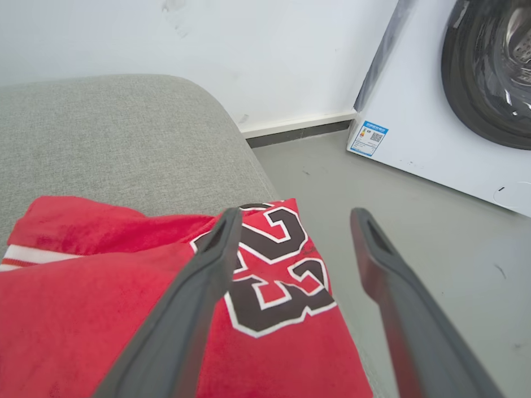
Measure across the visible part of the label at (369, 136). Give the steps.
Actual size ≈ 10.0 cm
Edge pixels: (359, 152), (377, 125)
Size in pixels = √((377 - 359)² + (152 - 125)²) = 32 px
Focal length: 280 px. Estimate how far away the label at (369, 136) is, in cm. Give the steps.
Distance from the camera = focal length × actual size / size in pixels = 280 × 10.0 / 32 = 87.5 cm
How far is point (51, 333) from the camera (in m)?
0.123
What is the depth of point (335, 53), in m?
0.684
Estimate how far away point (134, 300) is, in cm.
14.0
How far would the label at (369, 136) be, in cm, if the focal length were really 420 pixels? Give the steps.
Distance from the camera = focal length × actual size / size in pixels = 420 × 10.0 / 32 = 131.2 cm
